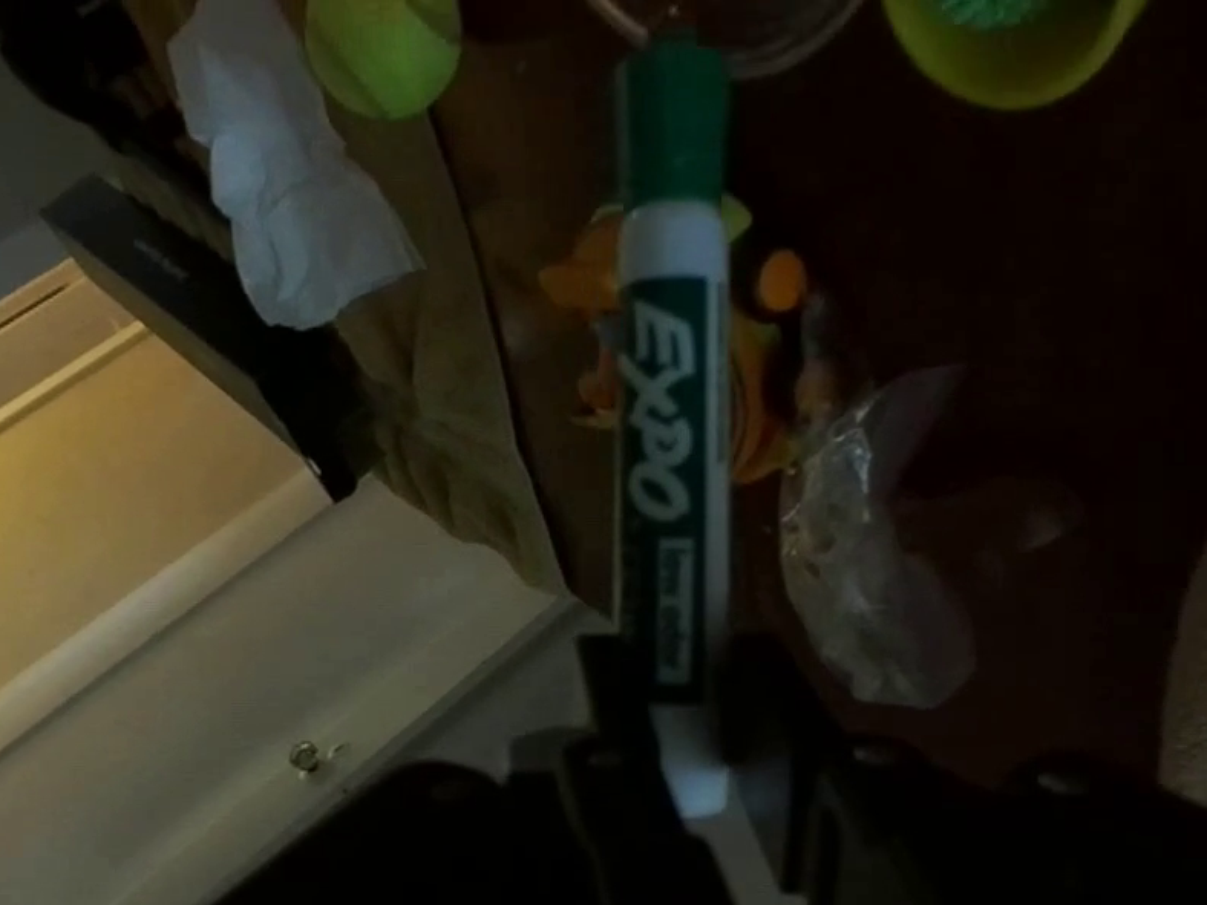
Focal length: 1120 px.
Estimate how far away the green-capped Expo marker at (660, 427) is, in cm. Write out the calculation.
Real size ~ 1.5 cm
Endpoints: (619, 427), (726, 427)
Apparent size = 726 - 619 = 107 px
Depth = focal length * real size / apparent size = 1120 * 1.5 / 107 = 15.7 cm
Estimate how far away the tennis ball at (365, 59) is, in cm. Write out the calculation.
Real size ~ 5.9 cm
Endpoints: (308, 59), (458, 59)
Apparent size = 458 - 308 = 150 px
Depth = focal length * real size / apparent size = 1120 * 5.9 / 150 = 44.1 cm
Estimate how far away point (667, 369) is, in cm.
15.5
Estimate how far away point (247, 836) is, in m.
2.054
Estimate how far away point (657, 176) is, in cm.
15.1
